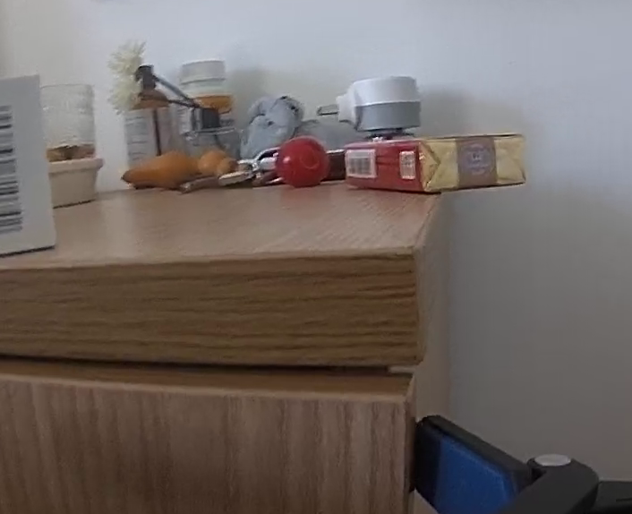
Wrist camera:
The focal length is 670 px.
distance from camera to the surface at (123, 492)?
13.4 centimeters
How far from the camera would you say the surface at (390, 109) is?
51.9 centimeters
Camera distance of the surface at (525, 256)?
58.1 centimeters
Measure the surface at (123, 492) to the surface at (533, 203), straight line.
50.6 centimeters
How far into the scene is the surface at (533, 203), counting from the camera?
57.2 centimeters
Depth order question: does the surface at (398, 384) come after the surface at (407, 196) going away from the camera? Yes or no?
no
